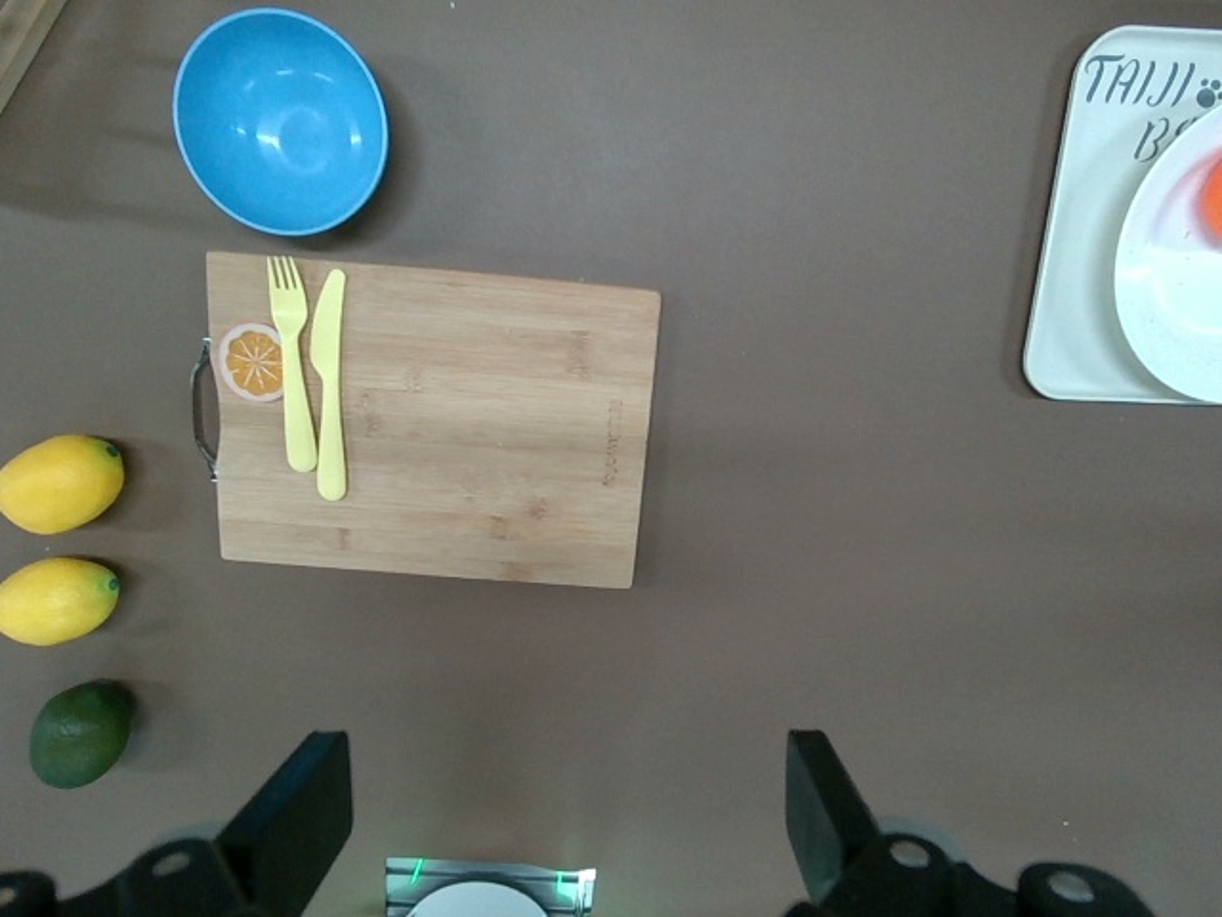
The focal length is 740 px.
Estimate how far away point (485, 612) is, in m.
0.621
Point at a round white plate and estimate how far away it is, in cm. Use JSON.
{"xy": [1169, 256], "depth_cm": 56.7}
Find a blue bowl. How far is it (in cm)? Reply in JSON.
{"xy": [281, 132], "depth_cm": 51.5}
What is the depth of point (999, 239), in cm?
56.3
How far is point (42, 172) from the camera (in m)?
0.526
